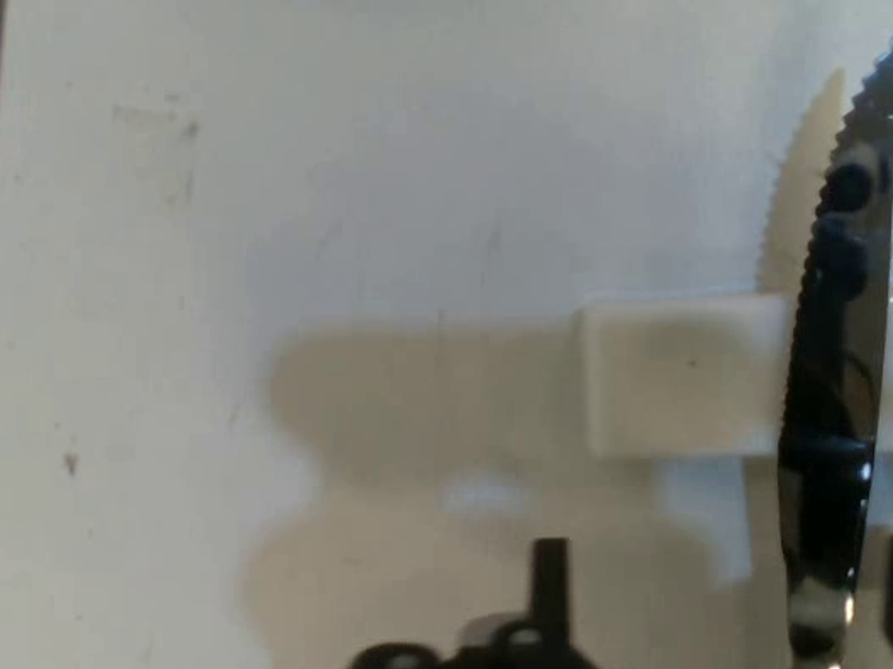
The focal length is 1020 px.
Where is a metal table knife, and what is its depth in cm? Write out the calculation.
Position in the image: (837, 346)
Endpoints: (788, 379), (879, 388)
Apparent span = sqrt((879 - 788)^2 + (388 - 379)^2) = 91 px
True span ≈ 1.7 cm
Distance = focal length * true span / apparent span = 1020 * 1.7 / 91 = 19.1 cm
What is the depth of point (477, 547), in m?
0.22
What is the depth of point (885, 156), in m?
0.19
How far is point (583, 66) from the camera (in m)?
0.21
